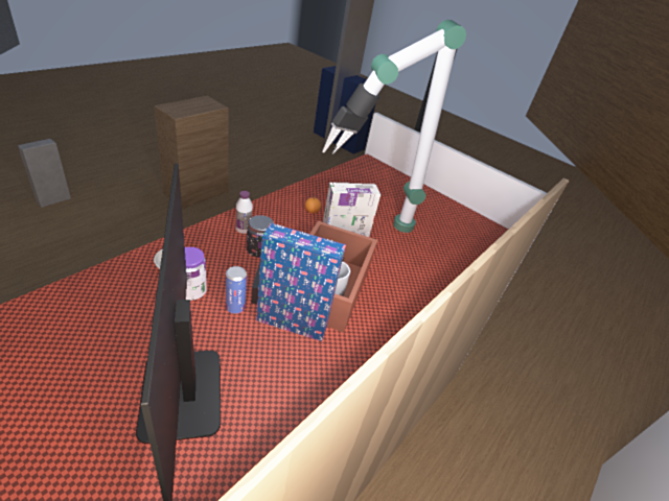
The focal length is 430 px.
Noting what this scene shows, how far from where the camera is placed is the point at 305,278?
1.027 meters

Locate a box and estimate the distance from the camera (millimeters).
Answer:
[298, 281], 1039 millimeters

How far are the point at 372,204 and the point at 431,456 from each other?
126.1 centimetres

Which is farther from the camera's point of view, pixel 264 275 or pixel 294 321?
pixel 294 321

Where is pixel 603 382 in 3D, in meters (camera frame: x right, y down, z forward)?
(1.538, 0.756, 2.446)

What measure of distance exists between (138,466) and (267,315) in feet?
1.452

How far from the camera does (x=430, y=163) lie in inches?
73.40

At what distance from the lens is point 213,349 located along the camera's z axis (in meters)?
1.078

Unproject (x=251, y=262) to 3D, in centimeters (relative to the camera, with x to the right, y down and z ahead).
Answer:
(-26.1, 3.8, 134.5)

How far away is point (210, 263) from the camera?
1.312 meters

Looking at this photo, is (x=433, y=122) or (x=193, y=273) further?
(x=433, y=122)

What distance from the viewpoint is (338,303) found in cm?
112.6

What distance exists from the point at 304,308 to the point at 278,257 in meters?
0.165

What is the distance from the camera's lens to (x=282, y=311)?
1118 millimetres

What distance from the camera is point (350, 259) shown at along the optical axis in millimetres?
1403

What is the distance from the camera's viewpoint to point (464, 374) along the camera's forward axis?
2332mm

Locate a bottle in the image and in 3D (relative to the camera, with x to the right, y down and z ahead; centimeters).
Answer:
(244,212), at (-29.5, -12.4, 139.6)

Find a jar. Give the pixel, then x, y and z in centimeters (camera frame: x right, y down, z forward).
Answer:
[256,234], at (-23.7, -4.9, 130.4)

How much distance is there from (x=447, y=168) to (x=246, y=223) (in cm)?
90.7

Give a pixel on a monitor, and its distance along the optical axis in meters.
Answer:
(176,361), 0.814 meters

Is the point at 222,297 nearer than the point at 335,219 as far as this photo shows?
Yes
